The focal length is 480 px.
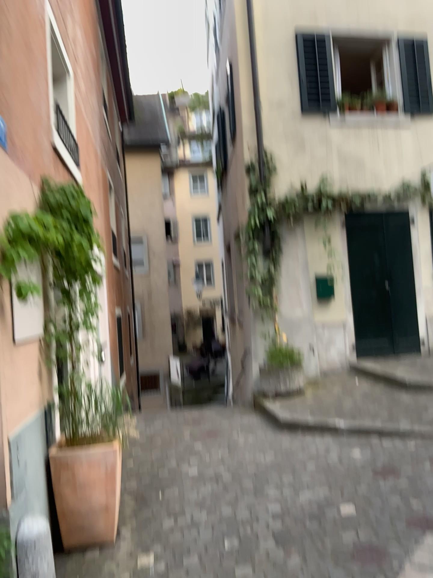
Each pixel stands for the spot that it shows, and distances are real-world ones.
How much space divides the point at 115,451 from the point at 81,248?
1.35 m

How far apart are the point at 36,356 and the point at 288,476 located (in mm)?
2048

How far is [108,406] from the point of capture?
3141 mm

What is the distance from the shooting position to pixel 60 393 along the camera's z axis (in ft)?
10.4

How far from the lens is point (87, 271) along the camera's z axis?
337cm

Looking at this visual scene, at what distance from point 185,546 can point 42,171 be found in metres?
2.62

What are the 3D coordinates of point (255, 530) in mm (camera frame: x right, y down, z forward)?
(222, 1443, 2875)

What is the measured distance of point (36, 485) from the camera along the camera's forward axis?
2559mm

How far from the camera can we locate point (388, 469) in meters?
3.48

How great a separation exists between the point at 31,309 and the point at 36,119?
1.49 m

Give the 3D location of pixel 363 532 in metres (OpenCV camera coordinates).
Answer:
(0.81, 1.36, 2.69)

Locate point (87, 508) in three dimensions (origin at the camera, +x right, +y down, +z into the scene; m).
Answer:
(-0.80, 1.37, 3.01)

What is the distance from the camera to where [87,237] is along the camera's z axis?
3379mm

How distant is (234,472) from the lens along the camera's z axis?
153 inches

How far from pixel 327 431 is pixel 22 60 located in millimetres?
3964

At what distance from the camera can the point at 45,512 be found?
9.11ft

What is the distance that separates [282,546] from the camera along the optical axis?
266cm
